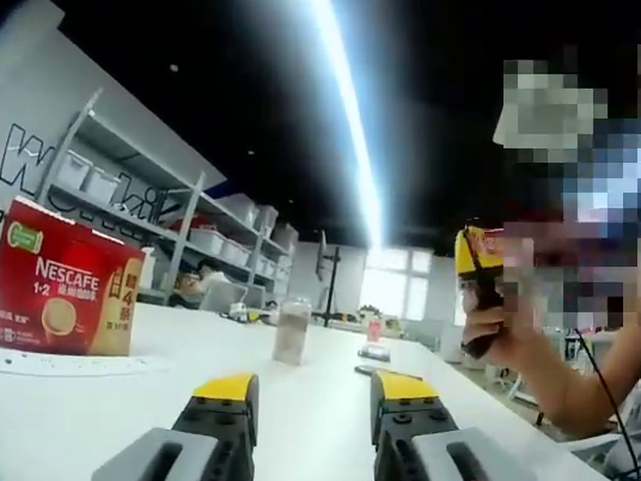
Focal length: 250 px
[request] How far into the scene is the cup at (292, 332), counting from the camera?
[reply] 1.9 feet
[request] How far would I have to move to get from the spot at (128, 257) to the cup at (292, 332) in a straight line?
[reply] 1.3 feet
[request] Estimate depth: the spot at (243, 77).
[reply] 6.0 feet
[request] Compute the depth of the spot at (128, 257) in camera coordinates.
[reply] 1.0 feet
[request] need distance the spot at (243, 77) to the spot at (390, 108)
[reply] 4.3 feet
